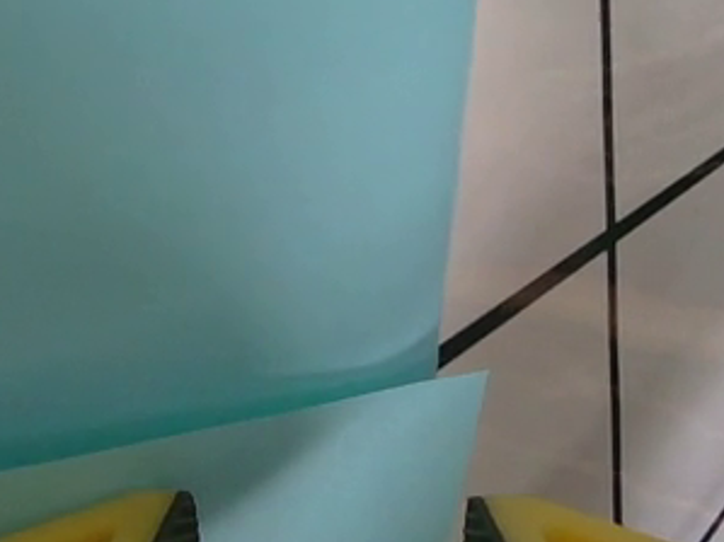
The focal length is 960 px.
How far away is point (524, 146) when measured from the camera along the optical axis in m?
0.15

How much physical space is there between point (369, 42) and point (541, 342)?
71mm

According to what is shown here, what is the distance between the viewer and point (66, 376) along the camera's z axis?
0.10 metres

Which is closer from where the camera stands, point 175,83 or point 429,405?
point 175,83

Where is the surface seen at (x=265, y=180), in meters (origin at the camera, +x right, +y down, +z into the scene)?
(-0.011, -0.011, 0.112)

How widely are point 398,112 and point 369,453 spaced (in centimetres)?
4.8

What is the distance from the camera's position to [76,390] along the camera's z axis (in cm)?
9.6

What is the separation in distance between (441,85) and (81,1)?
0.06 m

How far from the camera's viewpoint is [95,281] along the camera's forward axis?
0.10 metres

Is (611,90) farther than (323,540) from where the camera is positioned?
Yes

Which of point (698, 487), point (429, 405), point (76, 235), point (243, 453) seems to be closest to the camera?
point (76, 235)

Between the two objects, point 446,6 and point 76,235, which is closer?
point 76,235

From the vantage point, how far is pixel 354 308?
12.9 cm

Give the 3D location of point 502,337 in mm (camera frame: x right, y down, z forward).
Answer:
(23, 11, 160)

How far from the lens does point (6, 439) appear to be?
0.299 feet

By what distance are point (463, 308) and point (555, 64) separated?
0.04 m

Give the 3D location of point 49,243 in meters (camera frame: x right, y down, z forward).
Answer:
(-0.030, -0.003, 0.091)

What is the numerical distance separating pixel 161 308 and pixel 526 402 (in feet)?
0.28

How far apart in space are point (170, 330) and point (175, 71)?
1.10 inches

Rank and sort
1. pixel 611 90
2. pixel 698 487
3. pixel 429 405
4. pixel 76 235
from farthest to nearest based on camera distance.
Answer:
1. pixel 698 487
2. pixel 611 90
3. pixel 429 405
4. pixel 76 235

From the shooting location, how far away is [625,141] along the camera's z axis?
0.602 ft

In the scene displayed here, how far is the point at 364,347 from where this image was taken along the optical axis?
0.13 metres

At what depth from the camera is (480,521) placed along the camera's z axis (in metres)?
0.09
